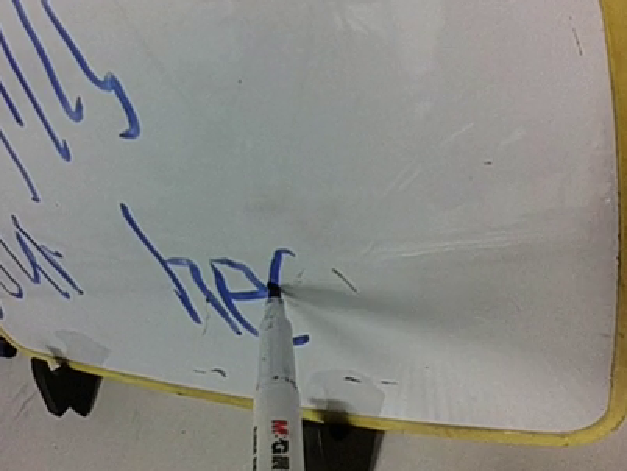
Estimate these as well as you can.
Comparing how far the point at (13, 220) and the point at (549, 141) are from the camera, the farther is the point at (13, 220).
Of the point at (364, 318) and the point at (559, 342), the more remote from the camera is the point at (364, 318).
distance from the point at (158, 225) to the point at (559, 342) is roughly 0.108 meters
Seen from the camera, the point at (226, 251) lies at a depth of 0.141 meters.
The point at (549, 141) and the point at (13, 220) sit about 0.182 meters from each other.
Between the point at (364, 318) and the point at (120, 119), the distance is 0.079 meters.
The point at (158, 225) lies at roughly 0.146 meters from the camera.
